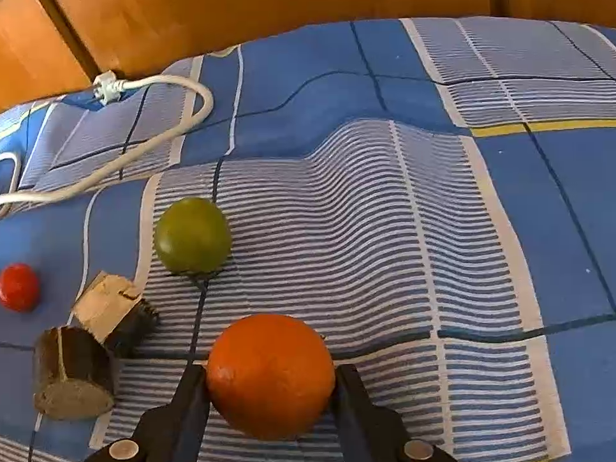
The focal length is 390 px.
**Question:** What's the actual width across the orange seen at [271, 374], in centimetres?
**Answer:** Something like 3.7 centimetres.

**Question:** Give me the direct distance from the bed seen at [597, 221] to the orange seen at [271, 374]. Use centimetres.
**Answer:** It's about 14.7 centimetres.

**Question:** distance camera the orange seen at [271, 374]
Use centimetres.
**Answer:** Approximately 10.3 centimetres.

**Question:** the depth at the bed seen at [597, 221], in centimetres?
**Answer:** About 12.1 centimetres.

